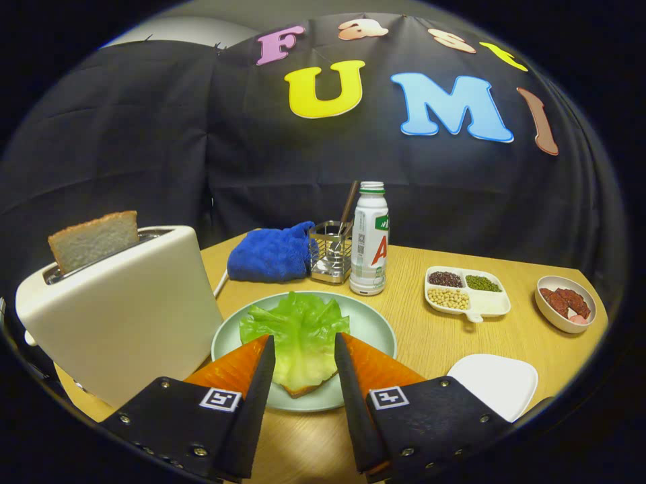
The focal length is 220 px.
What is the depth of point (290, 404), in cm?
14.9
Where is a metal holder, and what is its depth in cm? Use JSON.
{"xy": [330, 246], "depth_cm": 40.3}
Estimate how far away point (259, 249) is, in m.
0.44
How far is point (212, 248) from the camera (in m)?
0.61
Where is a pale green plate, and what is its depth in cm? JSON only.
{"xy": [371, 330], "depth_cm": 24.0}
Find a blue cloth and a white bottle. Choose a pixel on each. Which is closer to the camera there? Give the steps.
Blue cloth: pixel (270, 257), depth ≈ 41.0 cm
White bottle: pixel (371, 209), depth ≈ 31.0 cm
Depths: 31.0 < 41.0
Closer: white bottle
